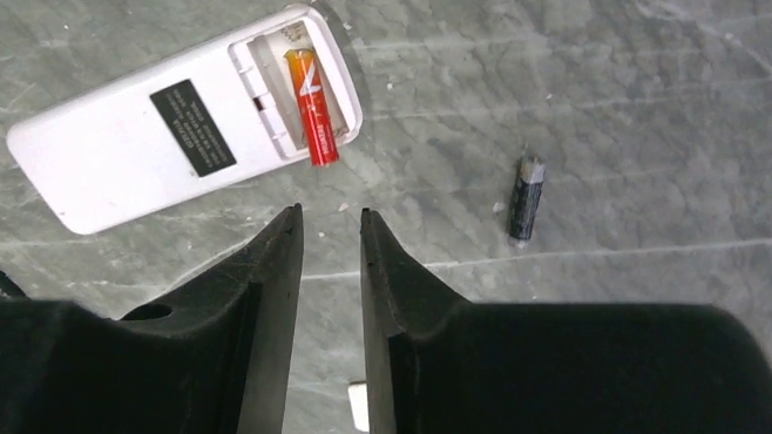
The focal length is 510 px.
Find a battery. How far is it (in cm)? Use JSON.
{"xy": [310, 97], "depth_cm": 18.3}
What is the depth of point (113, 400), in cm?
3.9
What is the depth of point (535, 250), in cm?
23.5
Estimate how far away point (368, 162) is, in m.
0.216
